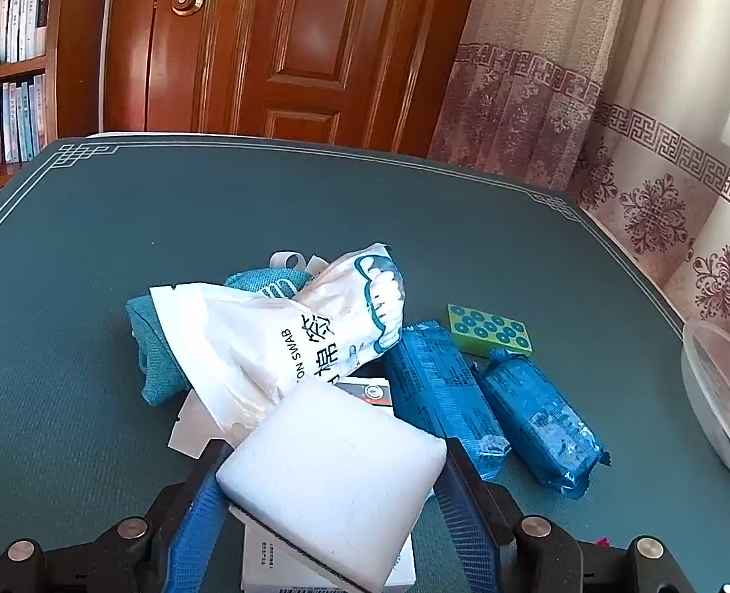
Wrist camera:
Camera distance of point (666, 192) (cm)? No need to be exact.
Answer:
52 cm
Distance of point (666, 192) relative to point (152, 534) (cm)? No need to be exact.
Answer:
74 cm
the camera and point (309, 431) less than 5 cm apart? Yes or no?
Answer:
No
